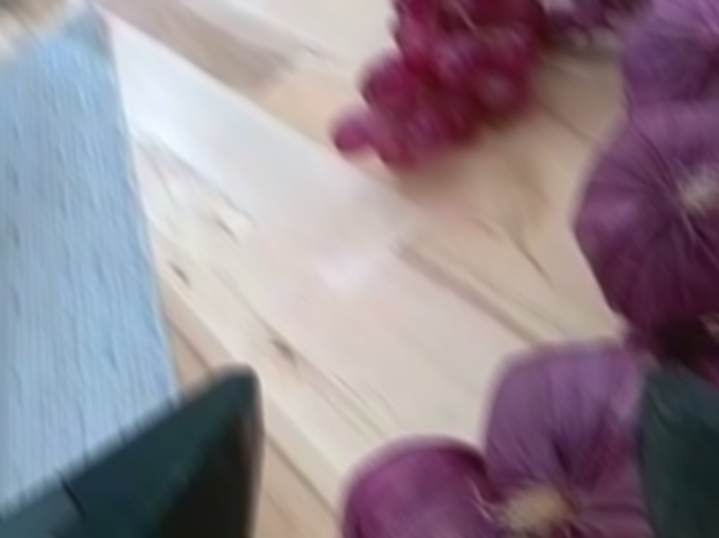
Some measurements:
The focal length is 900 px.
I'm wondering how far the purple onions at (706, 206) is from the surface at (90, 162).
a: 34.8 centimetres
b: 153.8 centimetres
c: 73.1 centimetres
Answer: a
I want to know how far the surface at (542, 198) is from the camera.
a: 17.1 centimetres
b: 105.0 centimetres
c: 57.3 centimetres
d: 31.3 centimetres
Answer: d
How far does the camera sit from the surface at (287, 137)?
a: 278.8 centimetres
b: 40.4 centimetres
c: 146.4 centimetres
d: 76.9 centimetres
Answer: b
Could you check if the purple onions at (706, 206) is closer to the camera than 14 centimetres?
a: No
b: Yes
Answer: a
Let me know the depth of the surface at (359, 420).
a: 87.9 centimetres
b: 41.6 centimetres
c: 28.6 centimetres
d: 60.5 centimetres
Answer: c
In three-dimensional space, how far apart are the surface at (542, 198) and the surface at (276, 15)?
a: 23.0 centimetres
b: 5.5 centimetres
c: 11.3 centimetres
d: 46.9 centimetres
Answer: a
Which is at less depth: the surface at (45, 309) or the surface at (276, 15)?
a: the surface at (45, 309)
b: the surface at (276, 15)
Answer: a
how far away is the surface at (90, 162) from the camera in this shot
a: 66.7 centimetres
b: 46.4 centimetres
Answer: b
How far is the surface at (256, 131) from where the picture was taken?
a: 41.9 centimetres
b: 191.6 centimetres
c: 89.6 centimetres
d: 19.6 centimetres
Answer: a
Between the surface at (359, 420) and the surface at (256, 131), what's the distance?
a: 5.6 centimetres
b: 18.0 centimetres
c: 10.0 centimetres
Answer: b
